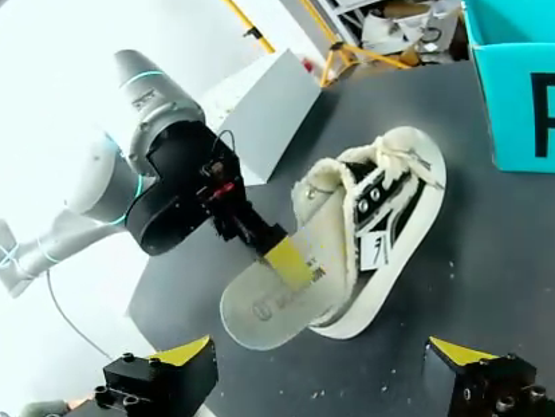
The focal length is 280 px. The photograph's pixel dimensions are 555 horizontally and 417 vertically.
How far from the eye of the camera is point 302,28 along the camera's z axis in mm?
1943

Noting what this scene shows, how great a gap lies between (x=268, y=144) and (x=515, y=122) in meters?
0.424

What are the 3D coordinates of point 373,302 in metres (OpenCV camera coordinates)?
(0.089, 0.087, 0.245)

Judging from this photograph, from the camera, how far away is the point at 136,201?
8.86 inches

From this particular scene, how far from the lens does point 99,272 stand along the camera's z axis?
4.284 ft

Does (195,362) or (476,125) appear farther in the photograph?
(476,125)

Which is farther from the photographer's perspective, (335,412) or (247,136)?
(247,136)

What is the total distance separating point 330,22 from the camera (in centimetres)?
199.7

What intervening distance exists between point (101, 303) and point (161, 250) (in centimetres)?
147.0

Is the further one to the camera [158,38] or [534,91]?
[158,38]

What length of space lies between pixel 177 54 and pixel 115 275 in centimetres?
136.7

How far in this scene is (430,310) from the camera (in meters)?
0.220

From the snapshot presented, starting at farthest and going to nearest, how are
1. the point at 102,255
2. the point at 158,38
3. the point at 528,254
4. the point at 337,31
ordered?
the point at 337,31 > the point at 158,38 > the point at 102,255 > the point at 528,254

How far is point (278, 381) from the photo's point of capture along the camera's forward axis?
0.915 feet

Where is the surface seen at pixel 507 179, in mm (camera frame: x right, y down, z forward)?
(245, -42, 233)

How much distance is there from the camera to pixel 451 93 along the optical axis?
36.7cm

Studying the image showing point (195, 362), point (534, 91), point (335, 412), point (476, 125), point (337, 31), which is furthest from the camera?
point (337, 31)

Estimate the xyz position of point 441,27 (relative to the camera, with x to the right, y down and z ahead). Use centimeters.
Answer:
(91.9, -115.8, 125.8)

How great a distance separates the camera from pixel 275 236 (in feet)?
0.721

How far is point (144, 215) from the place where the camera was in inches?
8.53

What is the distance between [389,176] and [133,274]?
1355 mm

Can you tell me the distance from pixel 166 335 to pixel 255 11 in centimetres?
228.3

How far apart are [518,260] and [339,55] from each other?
2.311 m
